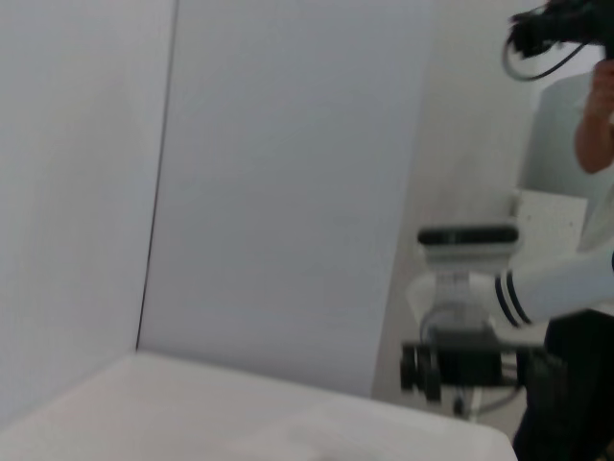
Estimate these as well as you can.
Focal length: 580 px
nearer the camera? the point at (38, 404) or the point at (397, 416)

The point at (38, 404).

From where this photo was taken, how far away is the point at (118, 165) (centimeters)?

81.7 centimeters.

Measure the point at (288, 312) to the point at (280, 179), straight line. (Unit: centimeters)

22.1 centimeters.

